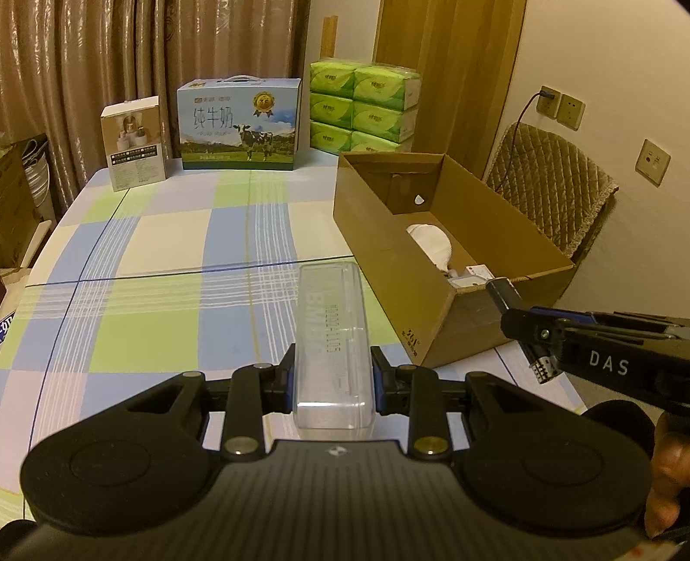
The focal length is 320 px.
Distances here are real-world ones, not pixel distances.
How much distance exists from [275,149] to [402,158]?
30.5 cm

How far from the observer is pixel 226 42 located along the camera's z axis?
3.589 feet

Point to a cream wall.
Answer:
(606, 63)

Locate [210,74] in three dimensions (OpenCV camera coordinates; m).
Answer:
(-0.619, -0.954, 1.191)

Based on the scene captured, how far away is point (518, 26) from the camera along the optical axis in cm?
69.2

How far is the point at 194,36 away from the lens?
1054mm

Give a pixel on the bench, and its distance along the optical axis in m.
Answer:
[142,241], 0.477 m

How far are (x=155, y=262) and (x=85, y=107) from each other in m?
1.386

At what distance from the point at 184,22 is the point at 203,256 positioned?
1323 mm

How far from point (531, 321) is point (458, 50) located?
91.4 centimetres

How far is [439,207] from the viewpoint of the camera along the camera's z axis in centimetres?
61.6

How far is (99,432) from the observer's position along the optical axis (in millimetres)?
51

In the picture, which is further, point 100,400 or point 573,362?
point 100,400

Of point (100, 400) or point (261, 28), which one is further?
point (261, 28)

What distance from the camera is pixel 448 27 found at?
2.190ft

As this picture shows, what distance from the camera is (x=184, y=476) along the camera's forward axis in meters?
0.046

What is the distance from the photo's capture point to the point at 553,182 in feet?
2.428

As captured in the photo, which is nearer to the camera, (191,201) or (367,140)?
(191,201)

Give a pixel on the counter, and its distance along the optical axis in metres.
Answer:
(172, 241), 0.488 metres

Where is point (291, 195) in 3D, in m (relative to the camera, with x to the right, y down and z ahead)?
(-0.107, -0.171, 0.635)
